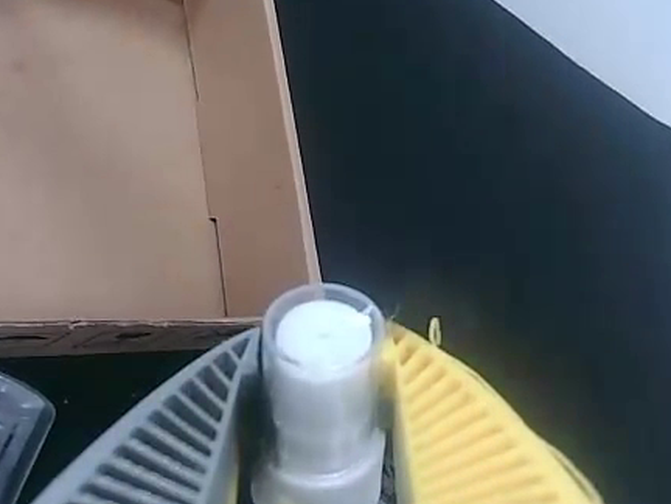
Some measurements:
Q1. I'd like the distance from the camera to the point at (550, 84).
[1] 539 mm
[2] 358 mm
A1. 1

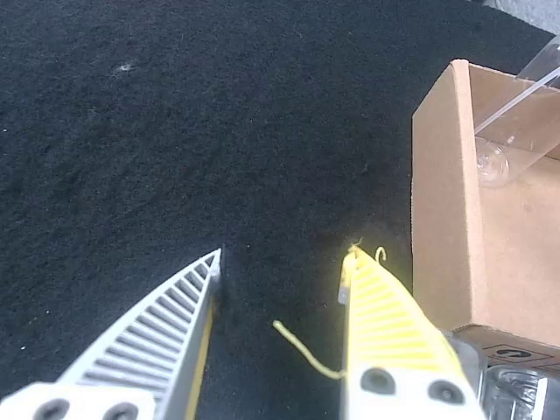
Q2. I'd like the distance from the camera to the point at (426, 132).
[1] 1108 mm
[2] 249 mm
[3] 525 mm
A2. 2

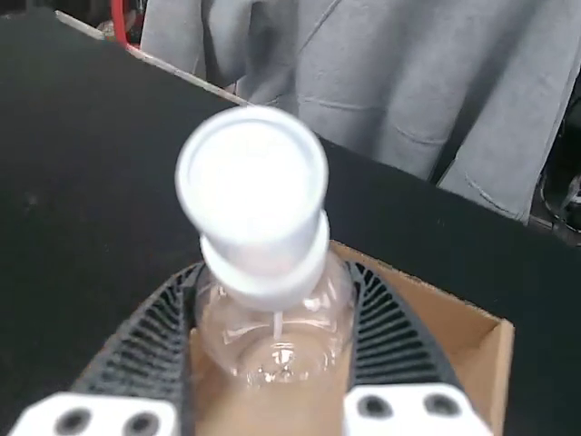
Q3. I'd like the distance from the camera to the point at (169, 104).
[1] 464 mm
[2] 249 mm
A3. 1

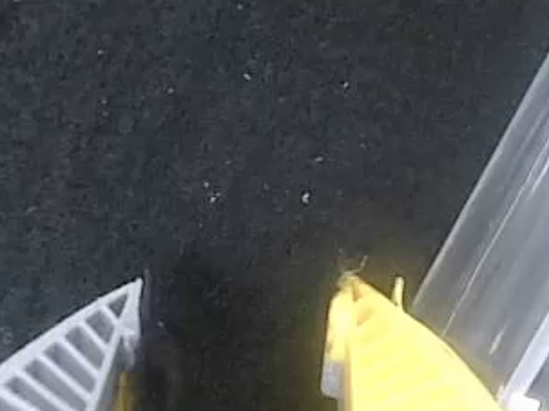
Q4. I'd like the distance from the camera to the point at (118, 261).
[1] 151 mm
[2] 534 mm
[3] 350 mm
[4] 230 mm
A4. 1

